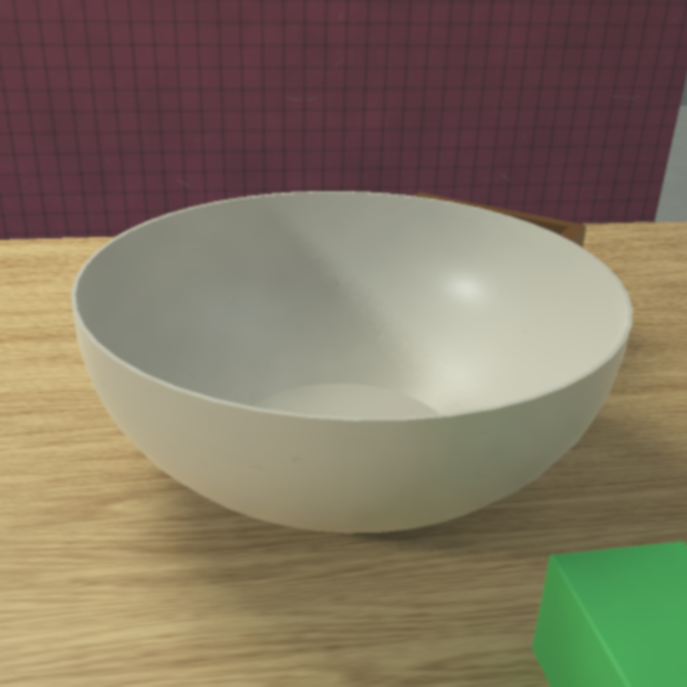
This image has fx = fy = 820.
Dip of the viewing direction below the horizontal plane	28 degrees
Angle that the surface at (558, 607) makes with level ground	90 degrees
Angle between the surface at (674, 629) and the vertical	90 degrees
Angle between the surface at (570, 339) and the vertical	25 degrees
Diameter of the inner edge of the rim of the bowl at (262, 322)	8.6 inches
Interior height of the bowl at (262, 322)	3.4 inches
